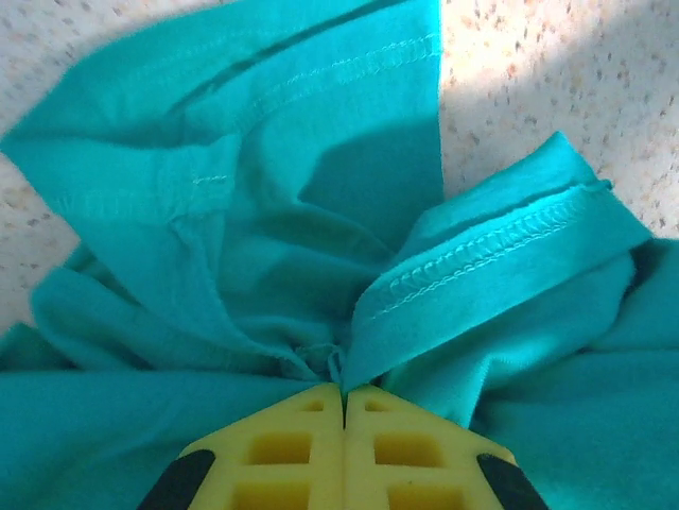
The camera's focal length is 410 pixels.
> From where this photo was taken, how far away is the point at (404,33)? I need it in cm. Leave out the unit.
13.7
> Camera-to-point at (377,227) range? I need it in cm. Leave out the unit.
13.7
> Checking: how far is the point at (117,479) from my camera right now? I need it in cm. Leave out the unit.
10.4
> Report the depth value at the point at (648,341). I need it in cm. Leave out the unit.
10.3
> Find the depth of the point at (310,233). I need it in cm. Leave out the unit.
13.3
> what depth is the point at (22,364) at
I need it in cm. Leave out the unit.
13.0
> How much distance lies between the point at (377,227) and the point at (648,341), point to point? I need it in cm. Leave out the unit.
8.0
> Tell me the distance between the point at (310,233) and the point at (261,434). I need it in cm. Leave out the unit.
7.3
